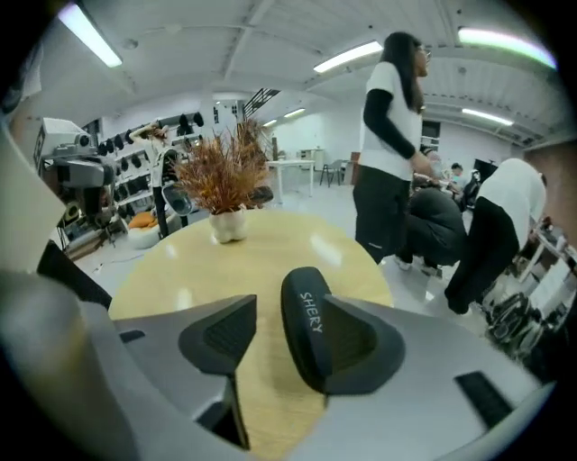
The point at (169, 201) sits 133.5 centimetres from the camera.
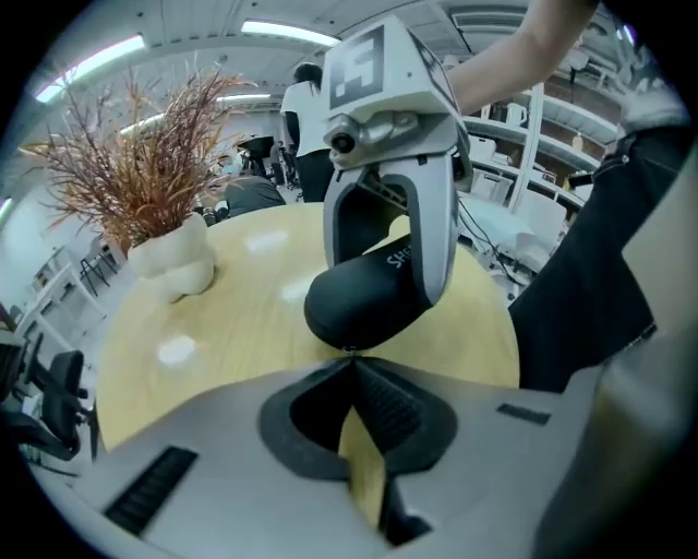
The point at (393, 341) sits 12.5 centimetres from the camera.
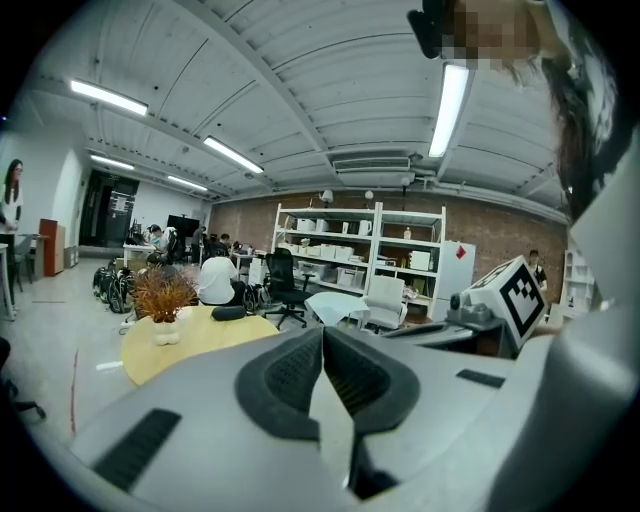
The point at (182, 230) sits 410.4 centimetres from the camera.
